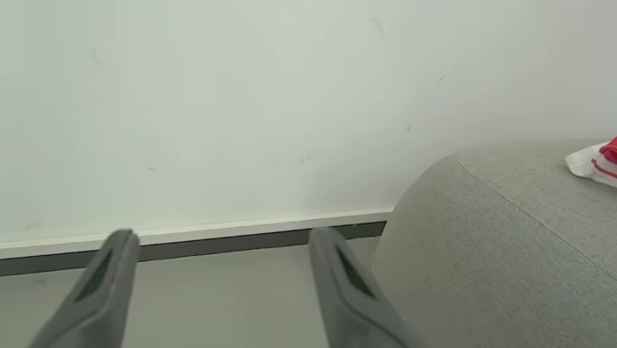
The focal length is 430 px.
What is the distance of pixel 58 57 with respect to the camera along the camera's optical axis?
1.744ft

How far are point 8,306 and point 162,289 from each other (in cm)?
25.8

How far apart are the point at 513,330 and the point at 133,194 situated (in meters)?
0.557

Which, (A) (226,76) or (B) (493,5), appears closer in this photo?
(A) (226,76)

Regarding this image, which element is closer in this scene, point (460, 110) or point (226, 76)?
point (226, 76)

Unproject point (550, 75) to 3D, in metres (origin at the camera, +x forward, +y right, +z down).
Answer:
(0.949, 0.461, -0.187)

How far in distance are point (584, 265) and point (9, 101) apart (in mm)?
702

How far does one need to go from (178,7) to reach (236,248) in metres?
0.460

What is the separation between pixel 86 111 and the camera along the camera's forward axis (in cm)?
58.3

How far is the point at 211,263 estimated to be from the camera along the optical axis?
31.58 inches

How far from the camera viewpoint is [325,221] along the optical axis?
0.879 meters

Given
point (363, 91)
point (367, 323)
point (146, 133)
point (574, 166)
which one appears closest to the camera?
point (367, 323)

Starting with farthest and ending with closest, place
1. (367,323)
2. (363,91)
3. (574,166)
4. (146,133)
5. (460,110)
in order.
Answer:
(460,110) → (363,91) → (146,133) → (574,166) → (367,323)

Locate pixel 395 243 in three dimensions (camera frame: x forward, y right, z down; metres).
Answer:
(0.655, 0.123, 0.102)

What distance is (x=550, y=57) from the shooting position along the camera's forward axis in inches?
36.35

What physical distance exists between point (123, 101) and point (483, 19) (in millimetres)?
613

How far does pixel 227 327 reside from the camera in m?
0.678

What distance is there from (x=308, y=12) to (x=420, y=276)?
16.11 inches

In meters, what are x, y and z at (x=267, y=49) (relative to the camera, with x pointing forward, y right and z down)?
(0.663, -0.063, -0.188)

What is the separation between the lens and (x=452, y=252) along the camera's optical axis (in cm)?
55.9

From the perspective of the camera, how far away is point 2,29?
48.6 cm

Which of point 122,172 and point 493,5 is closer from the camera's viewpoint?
point 122,172

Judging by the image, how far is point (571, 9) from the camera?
0.880m
